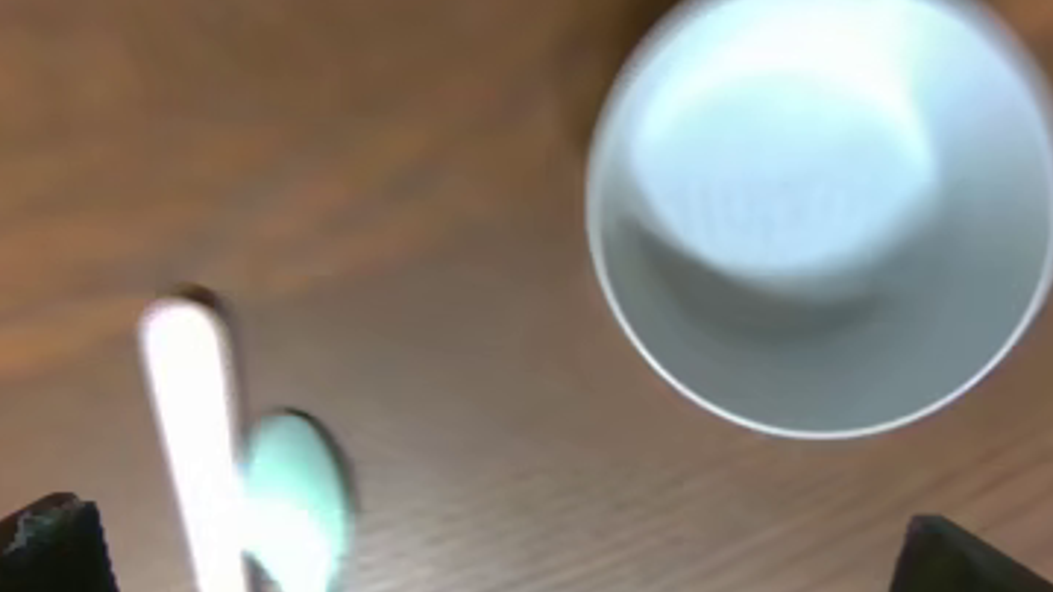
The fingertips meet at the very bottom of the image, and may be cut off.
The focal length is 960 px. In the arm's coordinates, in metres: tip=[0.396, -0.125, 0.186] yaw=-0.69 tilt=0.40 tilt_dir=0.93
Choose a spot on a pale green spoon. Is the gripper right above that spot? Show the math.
Pale green spoon: pixel (297, 531)
Going straight down, the gripper lands at: (503, 330)
Error right in the image ~ -0.064 m
Error up in the image ~ -0.063 m
Image right, in the arm's axes = (cos(yaw), sin(yaw)) = (cos(-0.69), sin(-0.69)) = (0.771, -0.637)
Image up, in the arm's axes = (-sin(yaw), cos(yaw)) = (0.637, 0.771)
Move = error right * image right + error up * image up = -0.064 * (0.771, -0.637) + (-0.063) * (0.637, 0.771) = (-0.089, -0.008) m
Target = tip + move = (0.396, -0.125) + (-0.089, -0.008) = (0.307, -0.133) m
Distance to move = sqrt((-0.089)**2 + (-0.008)**2) = 0.089 m
Lined up (within 0.02 m)? 0.089 >= 0.02, so no
